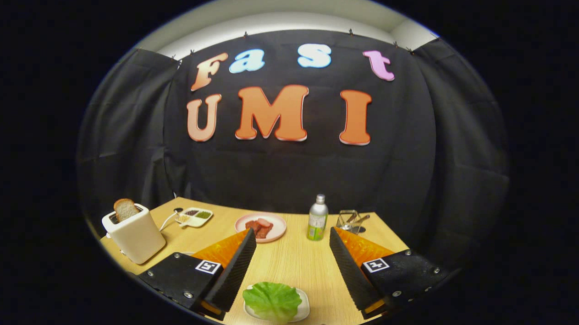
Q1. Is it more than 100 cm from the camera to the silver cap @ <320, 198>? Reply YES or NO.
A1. NO

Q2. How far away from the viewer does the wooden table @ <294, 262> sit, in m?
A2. 0.33 m

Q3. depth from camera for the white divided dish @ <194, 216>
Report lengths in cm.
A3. 52 cm

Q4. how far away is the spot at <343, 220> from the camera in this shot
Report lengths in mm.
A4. 514 mm

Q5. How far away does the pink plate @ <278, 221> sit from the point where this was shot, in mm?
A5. 550 mm

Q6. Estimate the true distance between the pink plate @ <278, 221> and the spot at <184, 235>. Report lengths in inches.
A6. 15 in

